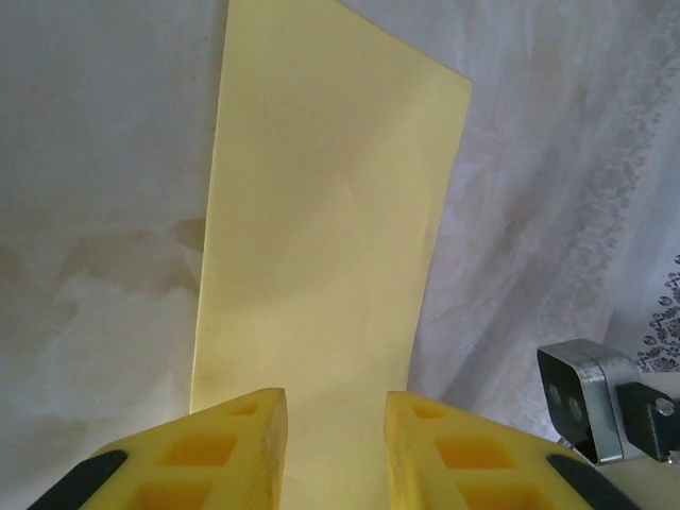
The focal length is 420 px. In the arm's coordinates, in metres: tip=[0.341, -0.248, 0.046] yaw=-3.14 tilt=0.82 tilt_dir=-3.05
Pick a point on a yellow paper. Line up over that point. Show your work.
Yellow paper: at (341, 122)
Spot straight below the gripper: (255, 356)
Gap right in the picture ≈ 0.030 m
Gap up in the picture ≈ 0.059 m
Picture right, in the arm's axes = (cos(yaw), sin(yaw)) = (cos(-3.14), sin(-3.14)) = (-1.000, -0.002)
Picture up, in the arm's axes = (-sin(yaw), cos(yaw)) = (0.002, -1.000)
Move = gap right × picture right + gap up × picture up = 0.030 × (-1.000, -0.002) + 0.059 × (0.002, -1.000) = (-0.030, -0.059) m
Target = tip + move = (0.341, -0.248) + (-0.030, -0.059) = (0.311, -0.307) m
Distance to move = √((-0.030)² + (-0.059)²) = 0.066 m
Lined up before the move (within 0.02 m)? 0.066 ≥ 0.02, so no
